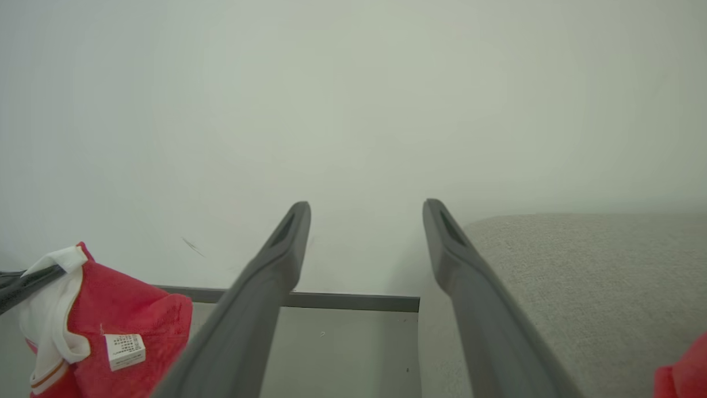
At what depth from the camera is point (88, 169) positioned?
0.465m

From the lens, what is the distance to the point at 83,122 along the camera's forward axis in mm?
445

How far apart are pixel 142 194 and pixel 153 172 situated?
0.153 ft

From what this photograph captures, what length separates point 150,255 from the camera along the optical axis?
1.704 feet

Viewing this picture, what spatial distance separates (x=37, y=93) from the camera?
0.424 meters

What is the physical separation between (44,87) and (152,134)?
0.168 meters

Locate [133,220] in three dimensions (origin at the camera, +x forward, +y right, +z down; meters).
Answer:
(0.498, -0.394, 0.037)

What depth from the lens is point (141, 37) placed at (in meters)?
0.424

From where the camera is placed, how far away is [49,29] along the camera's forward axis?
0.402 metres

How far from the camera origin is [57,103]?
0.432m

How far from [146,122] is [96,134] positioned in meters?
0.084

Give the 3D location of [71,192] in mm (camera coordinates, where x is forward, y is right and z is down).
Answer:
(471, -484, -12)

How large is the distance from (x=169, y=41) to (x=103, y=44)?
0.316ft

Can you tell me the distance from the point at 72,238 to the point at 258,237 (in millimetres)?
333

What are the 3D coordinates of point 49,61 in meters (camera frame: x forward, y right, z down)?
(0.414, -0.454, -0.207)

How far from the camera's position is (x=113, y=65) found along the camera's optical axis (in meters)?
0.428

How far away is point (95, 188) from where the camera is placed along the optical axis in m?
0.475

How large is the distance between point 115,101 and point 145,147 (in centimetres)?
7.7
